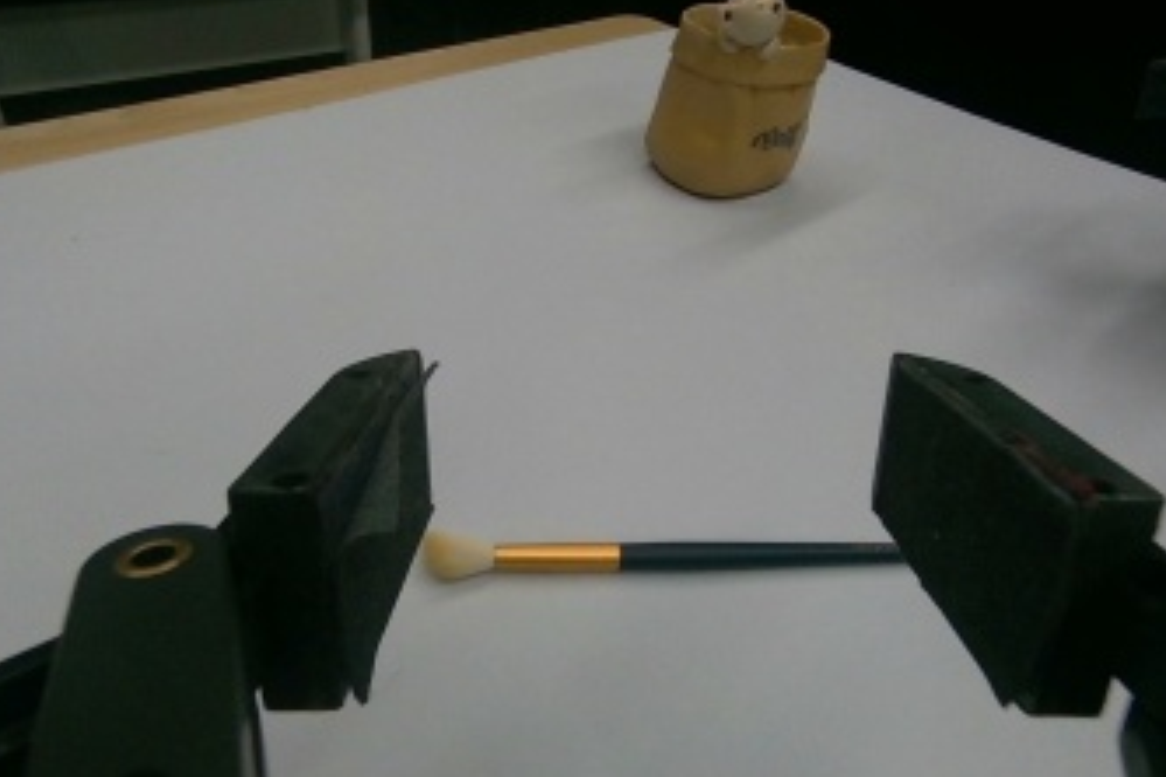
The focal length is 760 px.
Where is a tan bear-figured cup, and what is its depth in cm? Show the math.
Pixel: (726, 124)
Edge pixels: (662, 78), (807, 120)
Size in the image = √((807 − 662)² + (120 − 78)²) = 151 px
True size ≈ 7.7 cm
Depth = focal length × true size / size in the image = 760 × 7.7 / 151 = 38.8 cm
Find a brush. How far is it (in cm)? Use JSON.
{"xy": [460, 554], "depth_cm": 21.1}
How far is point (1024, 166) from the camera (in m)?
0.48
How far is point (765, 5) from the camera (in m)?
0.33
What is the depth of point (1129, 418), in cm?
29.9
